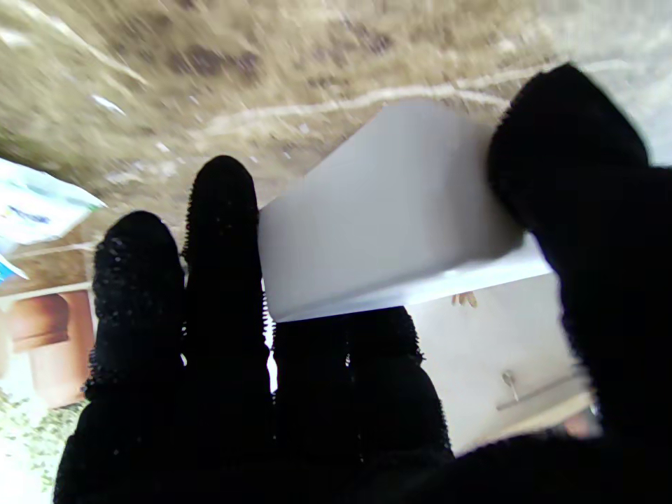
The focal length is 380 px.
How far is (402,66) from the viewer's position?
20.3 centimetres

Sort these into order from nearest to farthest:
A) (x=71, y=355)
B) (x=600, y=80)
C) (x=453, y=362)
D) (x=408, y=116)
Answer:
(x=408, y=116)
(x=600, y=80)
(x=71, y=355)
(x=453, y=362)

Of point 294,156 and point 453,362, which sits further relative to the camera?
point 453,362

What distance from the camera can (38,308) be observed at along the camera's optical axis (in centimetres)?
52.9

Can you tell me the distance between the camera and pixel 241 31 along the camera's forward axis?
0.15m

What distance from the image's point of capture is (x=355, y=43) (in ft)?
0.57

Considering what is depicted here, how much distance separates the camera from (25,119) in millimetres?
164

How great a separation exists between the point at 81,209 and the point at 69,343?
1.394 ft

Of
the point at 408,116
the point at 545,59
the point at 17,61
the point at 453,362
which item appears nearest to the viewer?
the point at 408,116

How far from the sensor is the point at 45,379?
51.9cm

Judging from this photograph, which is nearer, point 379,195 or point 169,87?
point 379,195

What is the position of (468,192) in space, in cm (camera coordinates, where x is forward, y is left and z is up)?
(6.3, -2.1, 1.0)

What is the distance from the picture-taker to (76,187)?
0.21 metres

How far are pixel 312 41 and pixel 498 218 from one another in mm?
139

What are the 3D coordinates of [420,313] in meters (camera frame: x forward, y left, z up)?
(0.788, -0.171, -0.126)

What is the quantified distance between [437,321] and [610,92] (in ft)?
1.84

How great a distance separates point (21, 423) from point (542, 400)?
0.94 metres

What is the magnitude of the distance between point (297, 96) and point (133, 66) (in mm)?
81

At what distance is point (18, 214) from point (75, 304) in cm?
43.5

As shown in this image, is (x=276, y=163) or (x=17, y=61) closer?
(x=17, y=61)

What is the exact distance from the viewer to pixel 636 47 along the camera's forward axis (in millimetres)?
246

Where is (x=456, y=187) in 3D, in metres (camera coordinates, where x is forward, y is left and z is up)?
(0.063, -0.019, 0.011)

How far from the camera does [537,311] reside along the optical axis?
0.90 m
